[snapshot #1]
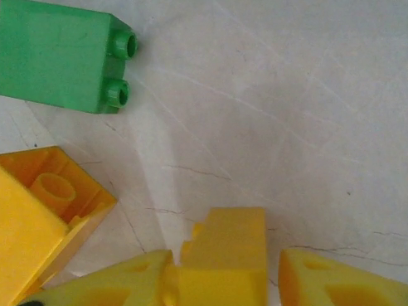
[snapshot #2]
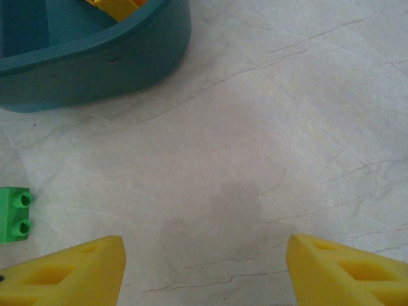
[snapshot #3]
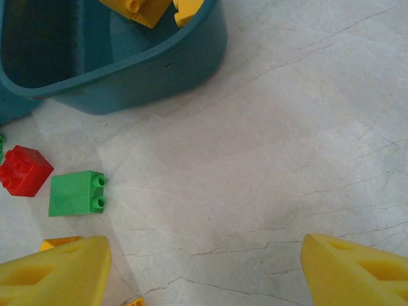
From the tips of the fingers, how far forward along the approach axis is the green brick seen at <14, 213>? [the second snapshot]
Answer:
Approximately 0.045 meters.
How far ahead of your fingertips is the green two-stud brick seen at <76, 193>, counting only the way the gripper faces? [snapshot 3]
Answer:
Approximately 0.085 meters.
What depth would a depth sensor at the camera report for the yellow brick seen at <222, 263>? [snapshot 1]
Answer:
Approximately 0.070 meters.
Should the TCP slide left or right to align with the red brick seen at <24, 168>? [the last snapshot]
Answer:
Left.
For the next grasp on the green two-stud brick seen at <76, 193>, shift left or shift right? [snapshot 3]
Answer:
Left.
